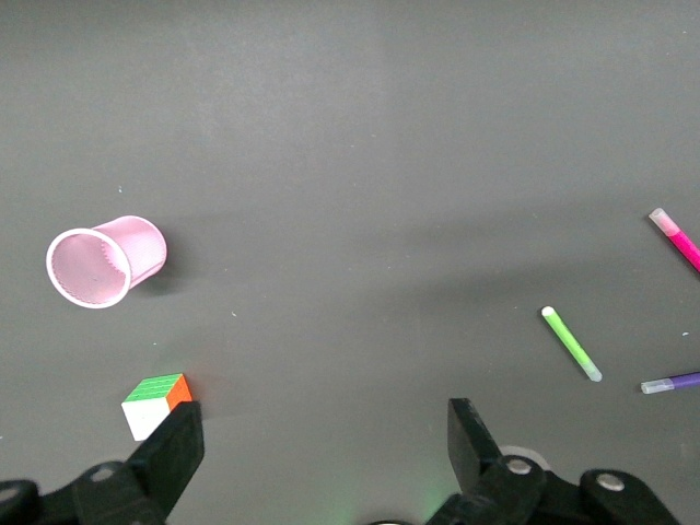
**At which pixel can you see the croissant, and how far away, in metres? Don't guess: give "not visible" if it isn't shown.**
not visible

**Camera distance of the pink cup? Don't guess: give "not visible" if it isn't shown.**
0.523 m

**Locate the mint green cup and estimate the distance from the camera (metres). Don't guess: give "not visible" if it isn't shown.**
not visible

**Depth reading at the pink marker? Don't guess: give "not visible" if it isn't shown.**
0.515 m

